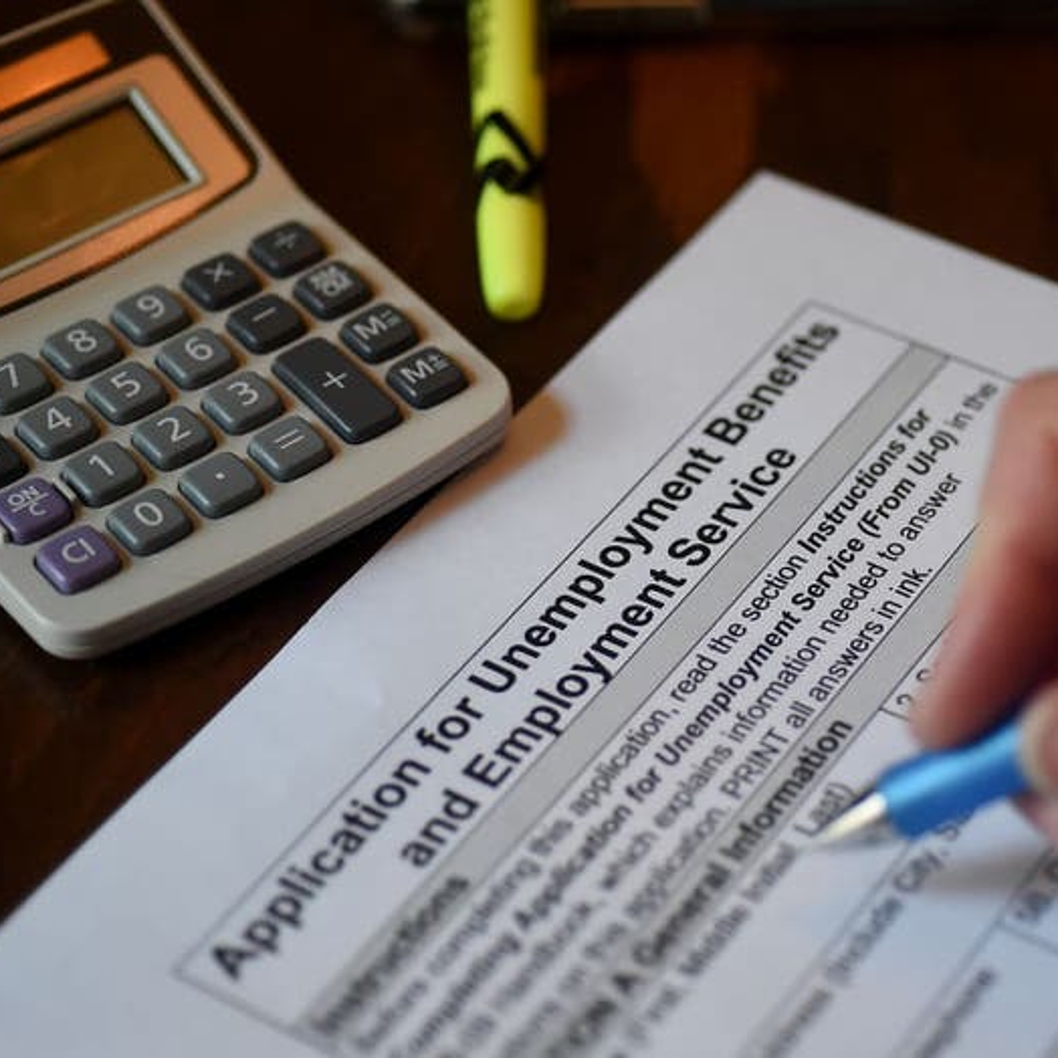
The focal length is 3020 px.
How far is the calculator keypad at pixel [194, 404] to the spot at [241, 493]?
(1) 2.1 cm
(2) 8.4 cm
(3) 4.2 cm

(1) 2.1 cm

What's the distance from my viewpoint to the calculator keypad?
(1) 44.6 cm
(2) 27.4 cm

(1) 44.6 cm

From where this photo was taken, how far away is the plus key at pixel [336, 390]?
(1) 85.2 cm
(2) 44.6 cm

(2) 44.6 cm

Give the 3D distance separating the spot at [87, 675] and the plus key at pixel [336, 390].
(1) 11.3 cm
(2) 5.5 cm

(2) 5.5 cm

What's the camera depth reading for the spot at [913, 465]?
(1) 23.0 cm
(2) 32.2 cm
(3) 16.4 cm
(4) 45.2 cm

(4) 45.2 cm

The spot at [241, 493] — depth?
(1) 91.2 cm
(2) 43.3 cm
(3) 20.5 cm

(2) 43.3 cm

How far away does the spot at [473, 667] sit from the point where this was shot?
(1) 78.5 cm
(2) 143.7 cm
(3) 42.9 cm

(3) 42.9 cm

